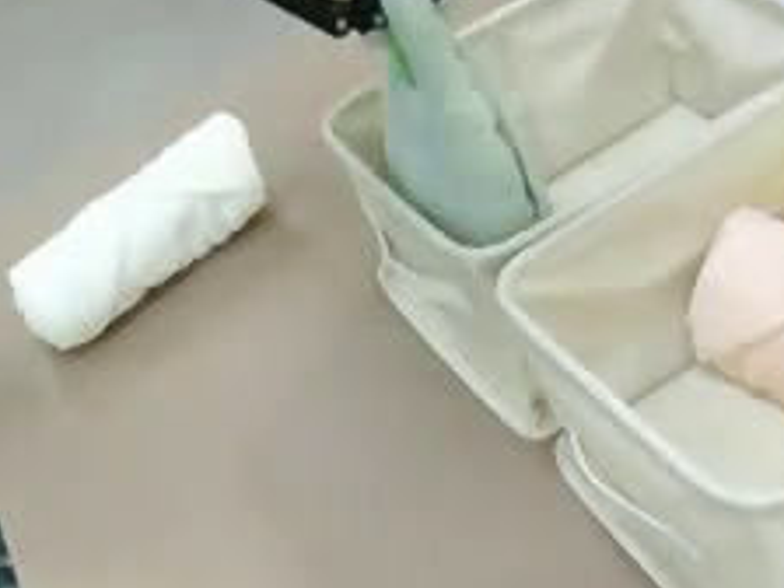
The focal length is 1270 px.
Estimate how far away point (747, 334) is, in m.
0.66
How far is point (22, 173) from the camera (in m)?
3.21
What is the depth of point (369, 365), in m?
0.84
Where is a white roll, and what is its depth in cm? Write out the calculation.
Pixel: (194, 197)
Opposite edges: (24, 321), (251, 151)
Size in pixels = √((251 − 24)² + (321 − 151)²) = 284 px
Physical size ≈ 21.6 cm
Depth = focal length × physical size / size in pixels = 1270 × 21.6 / 284 = 96.6 cm
